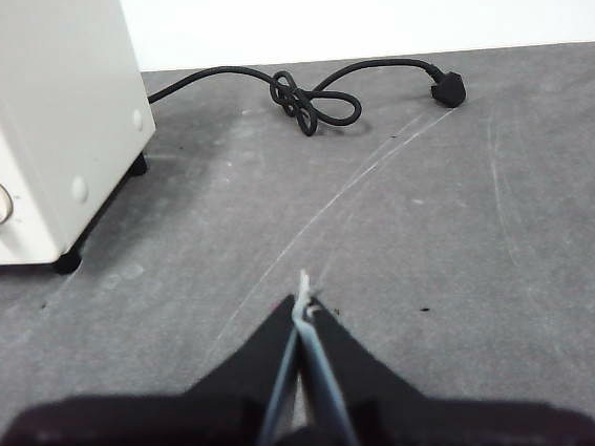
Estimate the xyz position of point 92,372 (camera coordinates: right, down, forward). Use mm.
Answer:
(-114, 83, 267)

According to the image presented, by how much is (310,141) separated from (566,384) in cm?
32.8

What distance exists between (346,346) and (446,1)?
2.188 feet

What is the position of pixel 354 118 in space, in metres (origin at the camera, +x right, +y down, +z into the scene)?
(0.059, -0.110, 0.490)

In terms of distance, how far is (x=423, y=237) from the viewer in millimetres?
340

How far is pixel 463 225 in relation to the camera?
0.347 metres

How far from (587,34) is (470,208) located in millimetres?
467

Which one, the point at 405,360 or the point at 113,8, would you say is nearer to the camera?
the point at 405,360

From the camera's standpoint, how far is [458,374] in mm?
245

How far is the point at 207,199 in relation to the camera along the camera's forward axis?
412 millimetres

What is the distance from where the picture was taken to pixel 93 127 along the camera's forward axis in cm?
35.0

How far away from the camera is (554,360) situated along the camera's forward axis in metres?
0.247

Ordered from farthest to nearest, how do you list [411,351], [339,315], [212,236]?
[212,236]
[339,315]
[411,351]

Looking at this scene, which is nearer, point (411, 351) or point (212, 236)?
point (411, 351)

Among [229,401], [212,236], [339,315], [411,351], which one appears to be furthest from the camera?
[212,236]

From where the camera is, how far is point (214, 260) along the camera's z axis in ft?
1.118

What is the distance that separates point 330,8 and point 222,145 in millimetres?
302

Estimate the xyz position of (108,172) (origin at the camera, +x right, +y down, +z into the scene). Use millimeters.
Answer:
(-148, -39, 372)

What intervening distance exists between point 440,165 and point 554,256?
141 mm

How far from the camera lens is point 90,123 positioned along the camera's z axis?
34.6cm

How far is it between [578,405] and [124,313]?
0.845 ft

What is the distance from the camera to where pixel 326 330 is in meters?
0.104

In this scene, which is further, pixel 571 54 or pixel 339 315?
pixel 571 54
